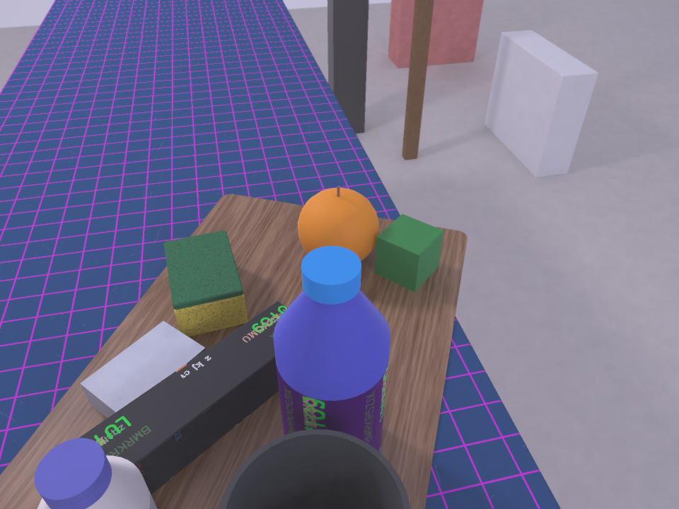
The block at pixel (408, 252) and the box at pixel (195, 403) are 21.8 centimeters apart.
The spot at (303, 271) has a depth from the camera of 26.9 centimeters.
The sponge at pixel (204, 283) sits 44.8 centimeters from the camera.
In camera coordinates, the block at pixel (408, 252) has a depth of 47.7 centimeters.
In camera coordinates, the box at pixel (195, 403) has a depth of 35.9 centimeters.
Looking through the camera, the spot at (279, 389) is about 31.9 centimeters away.
